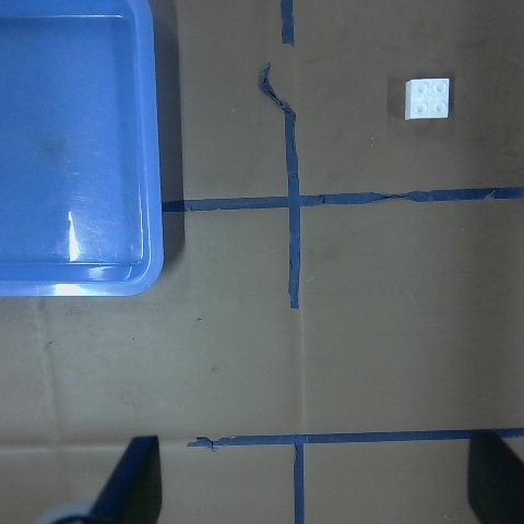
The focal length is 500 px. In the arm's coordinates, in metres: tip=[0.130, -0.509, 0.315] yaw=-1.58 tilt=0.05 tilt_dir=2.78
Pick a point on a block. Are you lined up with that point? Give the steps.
Block: at (426, 93)
Where the gripper would land: (294, 275)
Error right in the image ≈ 0.112 m
Error up in the image ≈ 0.159 m
Image right, in the arm's axes = (cos(yaw), sin(yaw)) = (cos(-1.58), sin(-1.58)) = (-0.009, -1.000)
Image up, in the arm's axes = (-sin(yaw), cos(yaw)) = (1.000, -0.009)
Move = error right · image right + error up · image up = 0.112 · (-0.009, -1.000) + 0.159 · (1.000, -0.009) = (0.158, -0.113) m
New position = tip + move = (0.130, -0.509) + (0.158, -0.113) = (0.288, -0.622) m
Distance to move = √(0.158² + (-0.113)²) = 0.194 m
Lined up (within 0.02 m)? 0.194 ≥ 0.02, so no
